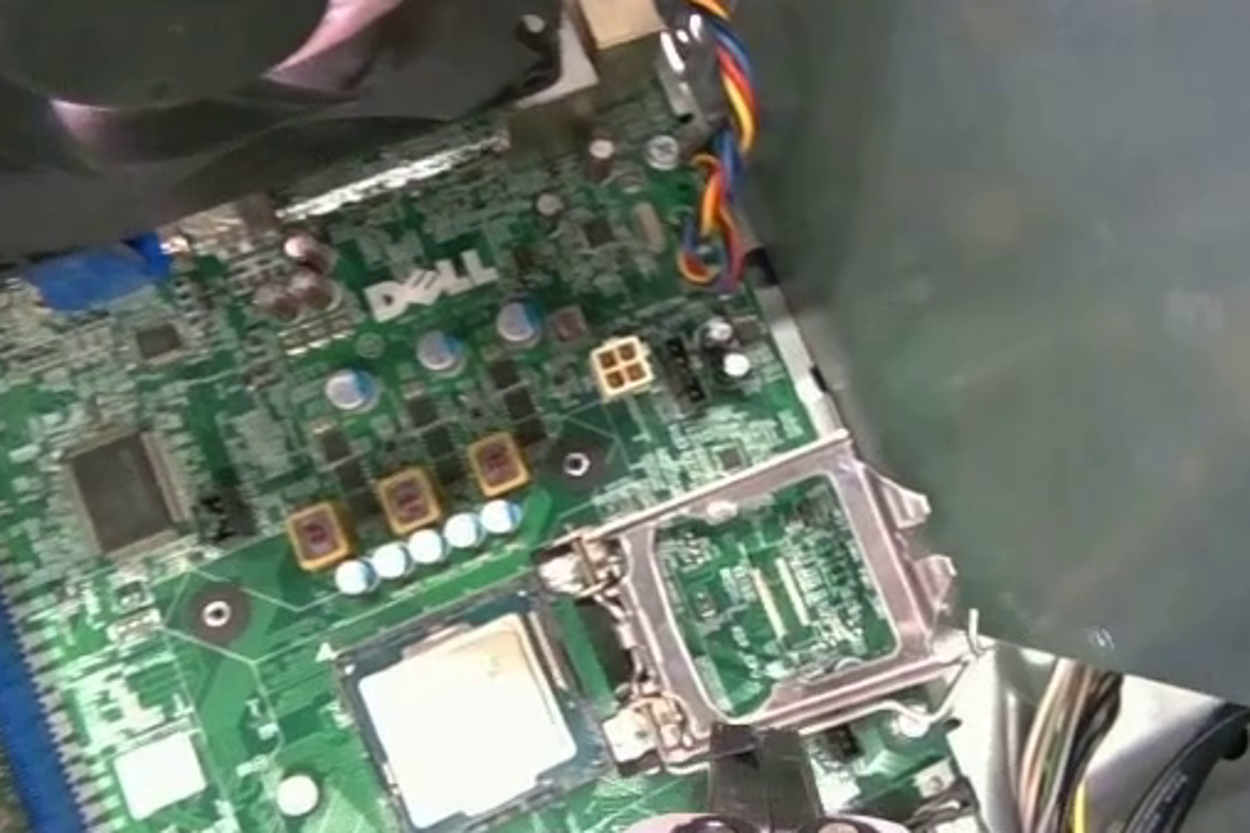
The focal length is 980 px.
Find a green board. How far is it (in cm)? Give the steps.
Location: (193, 654)
Edges: (31, 666), (798, 393)
Size in pixels = √((798 - 31)² + (666 - 393)²) = 814 px
Physical size ≈ 16.0 cm
Distance from the camera = focal length · physical size / size in pixels = 980 · 16.0 / 814 = 19.3 cm
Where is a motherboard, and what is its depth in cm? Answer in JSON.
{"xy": [368, 553], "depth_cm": 19.4}
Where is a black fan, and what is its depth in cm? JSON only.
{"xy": [144, 43], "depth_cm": 10.9}
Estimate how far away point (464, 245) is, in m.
0.21
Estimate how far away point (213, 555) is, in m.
0.19
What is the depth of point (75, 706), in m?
0.18
